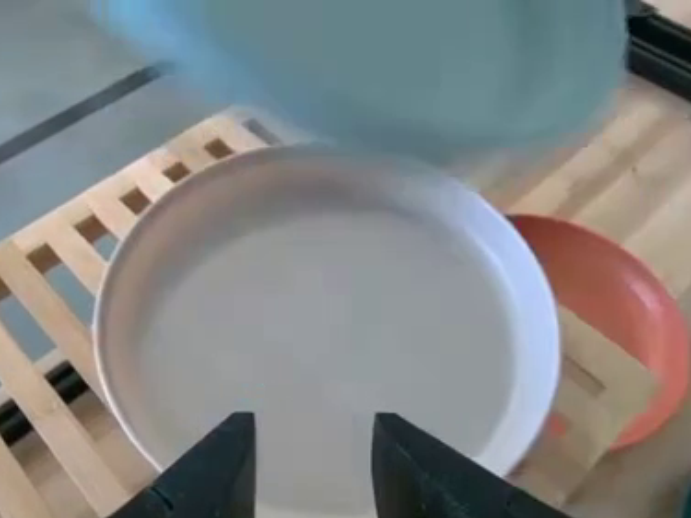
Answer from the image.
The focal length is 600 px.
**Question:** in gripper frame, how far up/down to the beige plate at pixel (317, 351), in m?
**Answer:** Down 0.036 m.

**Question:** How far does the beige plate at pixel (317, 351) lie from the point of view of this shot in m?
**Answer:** Roughly 0.252 m.

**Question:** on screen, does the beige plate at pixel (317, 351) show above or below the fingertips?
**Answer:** Above.

